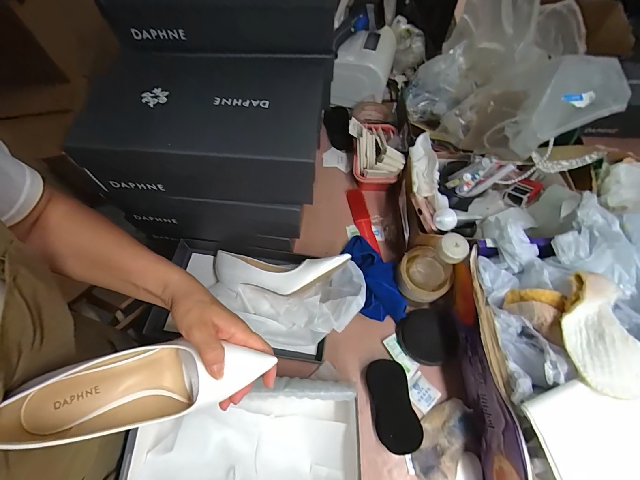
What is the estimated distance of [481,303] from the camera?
41.8cm

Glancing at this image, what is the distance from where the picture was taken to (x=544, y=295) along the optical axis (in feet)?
1.27

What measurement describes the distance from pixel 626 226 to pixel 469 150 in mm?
261

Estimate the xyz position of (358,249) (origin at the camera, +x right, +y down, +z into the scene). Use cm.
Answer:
(7.5, 1.8, 57.9)

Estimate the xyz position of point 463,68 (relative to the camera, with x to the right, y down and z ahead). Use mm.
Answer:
(286, -341, 597)

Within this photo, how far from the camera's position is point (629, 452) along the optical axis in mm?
324

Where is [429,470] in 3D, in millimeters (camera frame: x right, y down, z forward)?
(157, 331, 432)

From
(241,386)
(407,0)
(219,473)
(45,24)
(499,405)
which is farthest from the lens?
(45,24)

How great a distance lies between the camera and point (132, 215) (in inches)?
19.73

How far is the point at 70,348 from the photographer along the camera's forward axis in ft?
1.05

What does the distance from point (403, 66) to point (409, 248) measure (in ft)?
1.92

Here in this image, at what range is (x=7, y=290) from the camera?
233 millimetres

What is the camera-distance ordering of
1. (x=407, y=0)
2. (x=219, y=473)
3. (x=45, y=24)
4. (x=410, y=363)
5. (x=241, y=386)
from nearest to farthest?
(x=241, y=386), (x=219, y=473), (x=410, y=363), (x=407, y=0), (x=45, y=24)

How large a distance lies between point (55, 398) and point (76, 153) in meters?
0.27

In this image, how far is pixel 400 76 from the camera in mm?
835

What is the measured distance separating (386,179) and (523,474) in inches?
19.54

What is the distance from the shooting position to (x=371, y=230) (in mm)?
639

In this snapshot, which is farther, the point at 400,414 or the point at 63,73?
the point at 63,73

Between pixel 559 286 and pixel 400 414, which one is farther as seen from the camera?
pixel 400 414

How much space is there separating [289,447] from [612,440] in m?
0.40

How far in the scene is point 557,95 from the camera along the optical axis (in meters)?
0.41

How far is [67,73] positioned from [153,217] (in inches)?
47.66

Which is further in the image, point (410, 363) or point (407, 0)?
point (407, 0)
